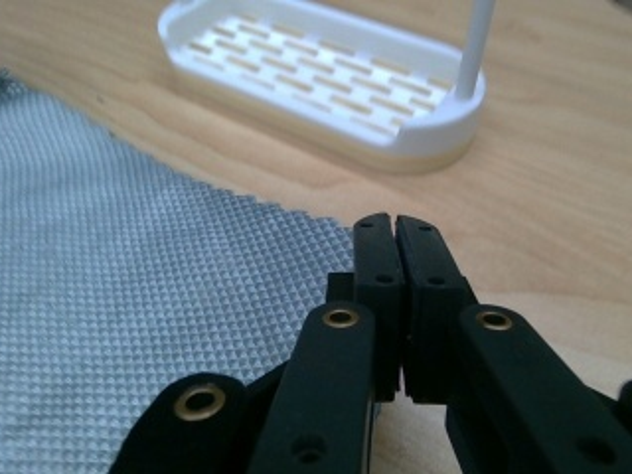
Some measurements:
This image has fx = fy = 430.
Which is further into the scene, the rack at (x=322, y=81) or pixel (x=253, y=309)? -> the rack at (x=322, y=81)
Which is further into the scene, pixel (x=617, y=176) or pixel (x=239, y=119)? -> pixel (x=239, y=119)
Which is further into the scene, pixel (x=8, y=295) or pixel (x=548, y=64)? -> pixel (x=548, y=64)
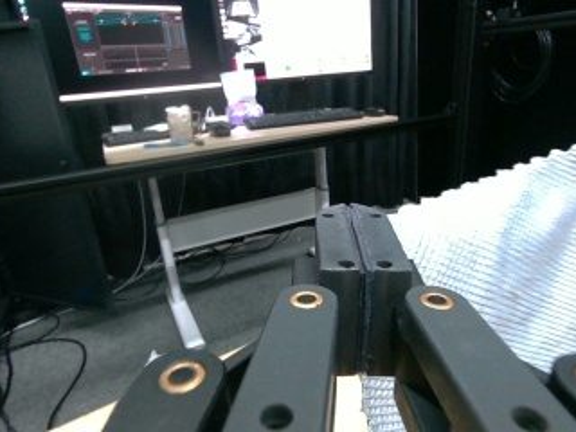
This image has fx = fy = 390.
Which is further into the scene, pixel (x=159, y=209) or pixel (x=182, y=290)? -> pixel (x=182, y=290)
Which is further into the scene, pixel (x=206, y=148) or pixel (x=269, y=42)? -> pixel (x=269, y=42)
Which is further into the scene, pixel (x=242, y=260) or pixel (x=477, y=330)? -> pixel (x=242, y=260)
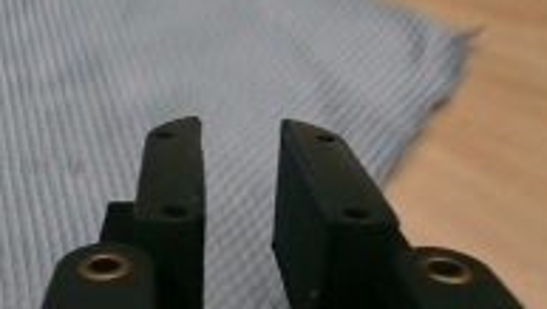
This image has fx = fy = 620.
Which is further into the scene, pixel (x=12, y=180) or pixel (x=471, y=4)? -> pixel (x=471, y=4)
